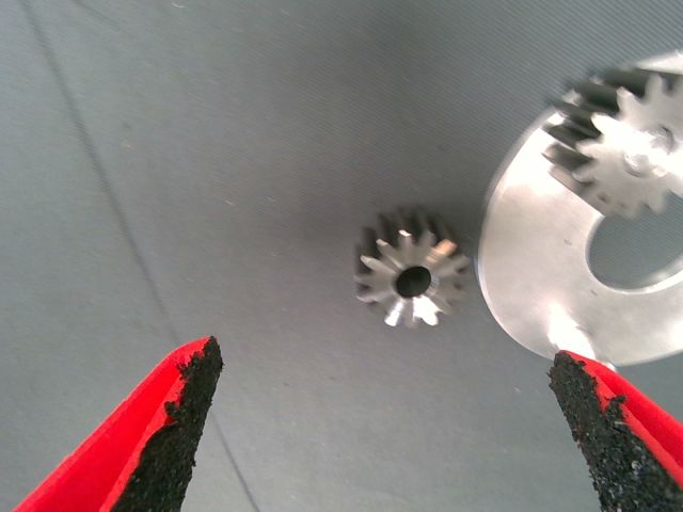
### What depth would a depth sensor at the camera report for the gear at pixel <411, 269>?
Around 15.7 centimetres.

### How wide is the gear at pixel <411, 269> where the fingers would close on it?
Around 3.8 centimetres across.

